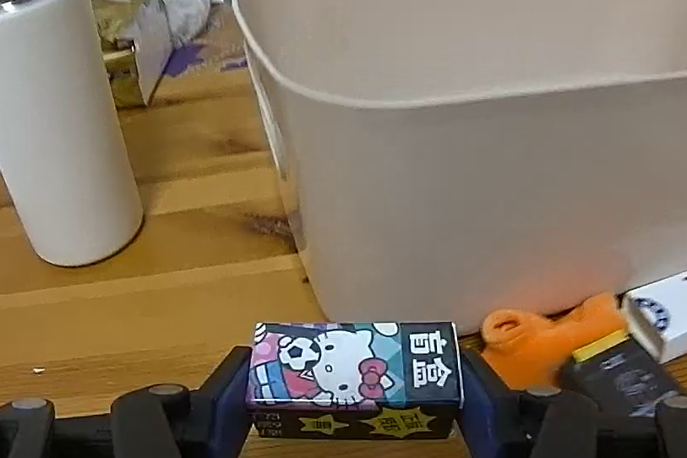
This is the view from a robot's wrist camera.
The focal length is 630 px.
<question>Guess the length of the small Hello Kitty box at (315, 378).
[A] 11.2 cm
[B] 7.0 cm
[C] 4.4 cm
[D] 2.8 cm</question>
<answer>C</answer>
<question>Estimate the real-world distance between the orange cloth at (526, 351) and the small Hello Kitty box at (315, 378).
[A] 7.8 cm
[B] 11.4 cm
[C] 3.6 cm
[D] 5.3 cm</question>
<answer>B</answer>
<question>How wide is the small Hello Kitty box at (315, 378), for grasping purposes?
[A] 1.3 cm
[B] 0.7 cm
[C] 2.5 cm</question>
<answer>C</answer>
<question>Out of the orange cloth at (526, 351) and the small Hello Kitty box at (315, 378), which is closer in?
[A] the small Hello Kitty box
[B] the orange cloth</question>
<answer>A</answer>
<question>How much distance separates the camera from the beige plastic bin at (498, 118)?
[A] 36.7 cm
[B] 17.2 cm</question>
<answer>B</answer>
